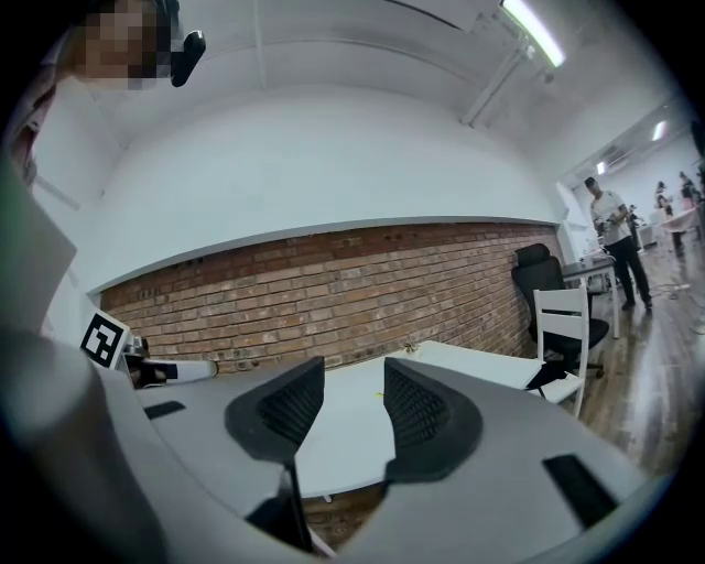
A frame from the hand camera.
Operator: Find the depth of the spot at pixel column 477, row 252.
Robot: That's 105.6 centimetres.
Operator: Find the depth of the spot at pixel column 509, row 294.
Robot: That's 104.1 centimetres.
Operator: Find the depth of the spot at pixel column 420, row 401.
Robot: That's 6.9 centimetres.
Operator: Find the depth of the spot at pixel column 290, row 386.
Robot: That's 7.3 centimetres.
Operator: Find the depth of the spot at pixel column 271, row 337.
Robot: That's 72.0 centimetres.
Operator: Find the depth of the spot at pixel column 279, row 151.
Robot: That's 78.1 centimetres.
